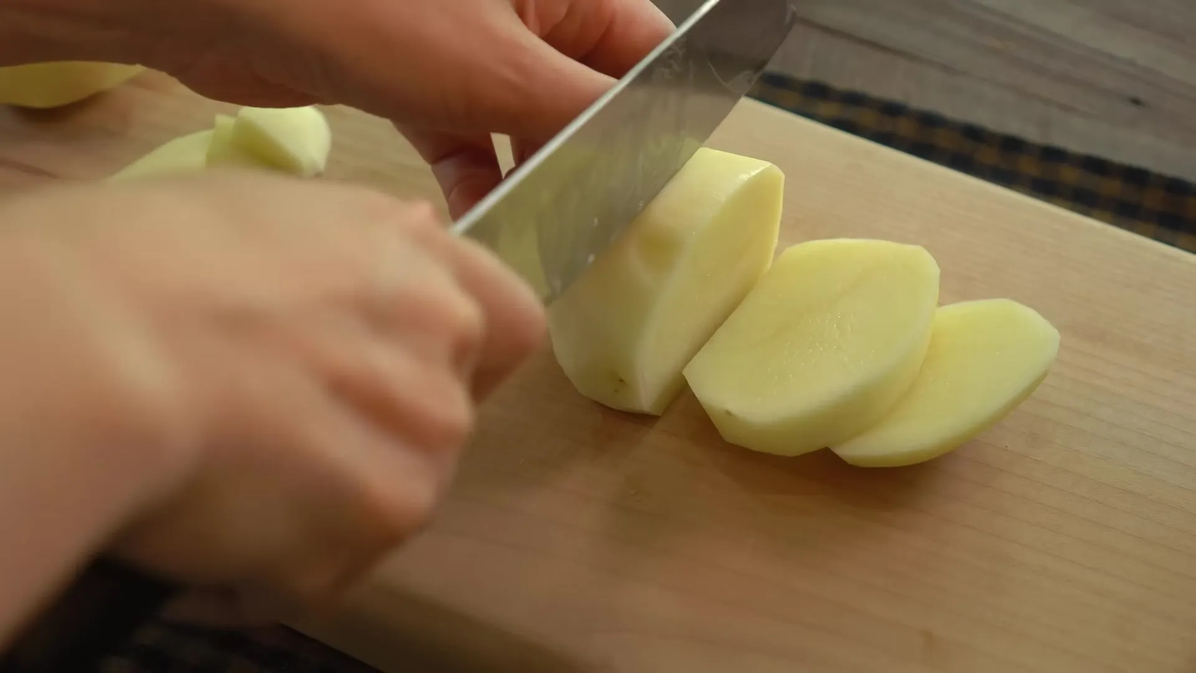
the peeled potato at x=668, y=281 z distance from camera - 323 mm
